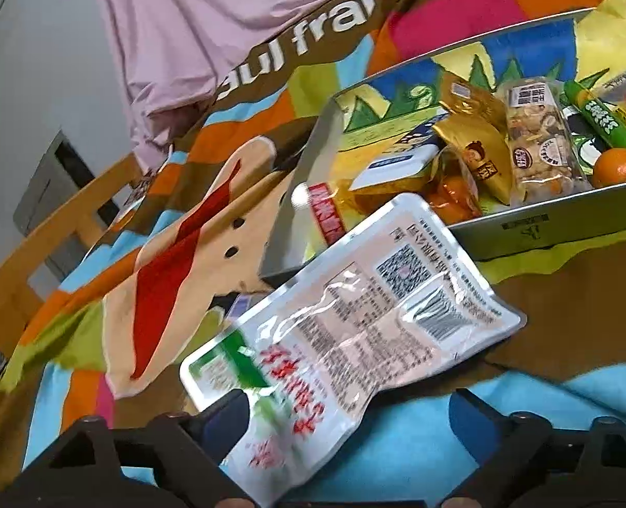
**Question:** What's the depth to the metal tin at (x=603, y=216) (cm)? Answer in JSON.
**Answer:** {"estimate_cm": 13.7}

**Question:** So how far away from us is the surface at (x=39, y=262) in this picture (cm)? Answer in JSON.
**Answer:** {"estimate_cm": 53.8}

**Question:** Would you say the surface at (x=166, y=123) is behind the surface at (x=570, y=271), depth-wise, from the camera's view? Answer in JSON.
**Answer:** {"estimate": true}

**Question:** How long would a straight line from the metal tin at (x=603, y=216) to the surface at (x=143, y=155) be (cm)? Answer in JSON.
**Answer:** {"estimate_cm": 84.5}

**Question:** How much farther from the viewer is the surface at (x=465, y=103) than the surface at (x=483, y=226) (cm)? Answer in JSON.
**Answer:** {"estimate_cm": 6.5}

**Question:** Does the surface at (x=143, y=155) fall at a range of less than 30 centimeters from the camera? Answer in JSON.
**Answer:** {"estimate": false}

**Question:** What distance is the surface at (x=177, y=106) from the camera at (cm)? Answer in JSON.
**Answer:** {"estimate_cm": 73.2}

**Question:** Give the 3D distance separating the surface at (x=483, y=226) and the surface at (x=177, y=106). Measure in cm. Answer in JSON.
**Answer:** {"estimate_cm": 73.2}

